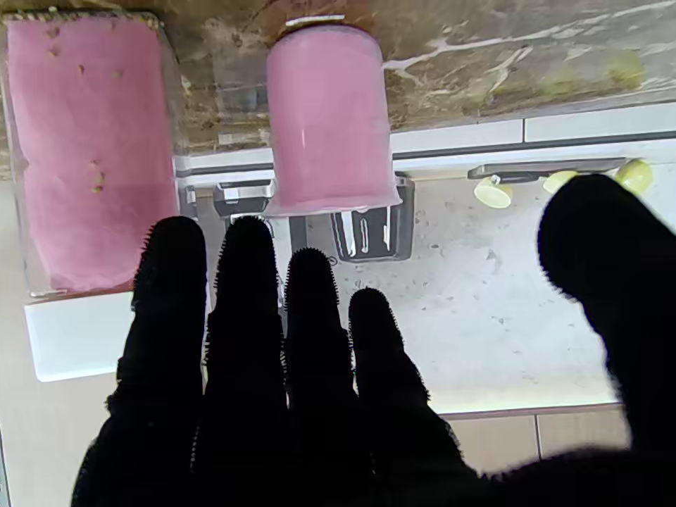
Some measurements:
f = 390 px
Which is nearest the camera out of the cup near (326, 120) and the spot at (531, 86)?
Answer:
Should be the cup near (326, 120).
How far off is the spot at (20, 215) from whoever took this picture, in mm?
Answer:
It's roughly 145mm from the lens.
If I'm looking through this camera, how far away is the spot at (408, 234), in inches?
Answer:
Maybe 19.7in.
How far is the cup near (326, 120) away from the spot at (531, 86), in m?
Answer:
Just about 0.211m.
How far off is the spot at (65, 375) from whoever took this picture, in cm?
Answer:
About 14.2cm.
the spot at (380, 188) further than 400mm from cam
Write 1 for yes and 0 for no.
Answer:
0
